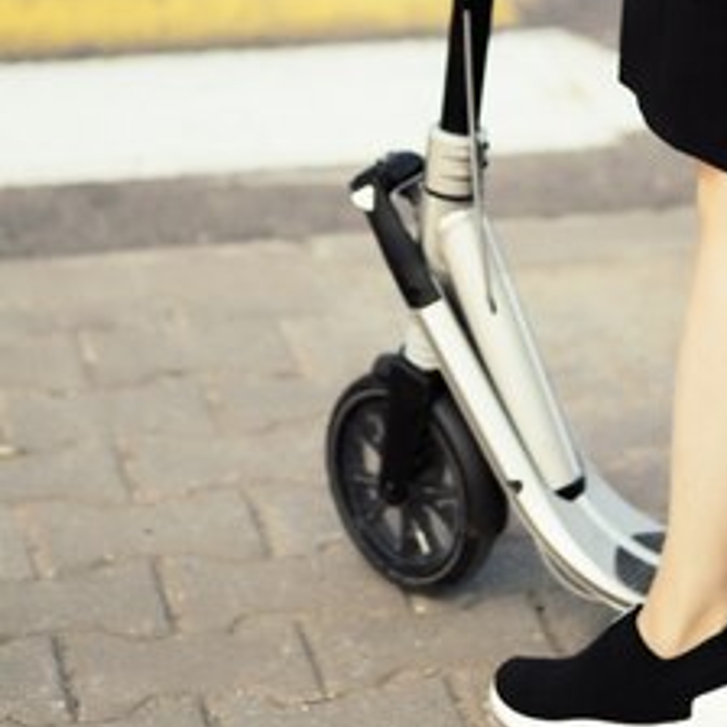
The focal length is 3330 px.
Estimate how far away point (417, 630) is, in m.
4.109
